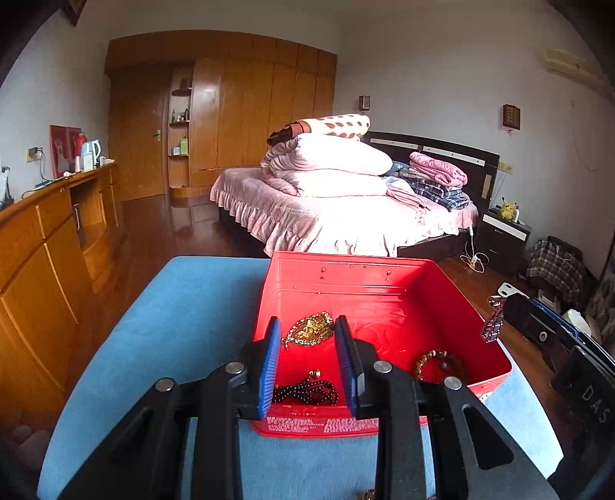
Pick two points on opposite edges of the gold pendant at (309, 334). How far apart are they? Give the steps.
True size: about 1.6 cm
Endpoints: (303, 318), (314, 346)
Apparent size = sqrt((314 - 303)^2 + (346 - 318)^2) = 30 px
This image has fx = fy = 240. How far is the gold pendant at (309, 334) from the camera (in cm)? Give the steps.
Distance = focal length * true size / apparent size = 240 * 1.6 / 30 = 12.8 cm
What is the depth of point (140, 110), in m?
2.262
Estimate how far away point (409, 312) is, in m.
0.327
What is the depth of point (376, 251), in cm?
109.2
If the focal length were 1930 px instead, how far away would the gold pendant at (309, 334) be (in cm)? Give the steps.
Distance = focal length * true size / apparent size = 1930 * 1.6 / 30 = 102.9 cm
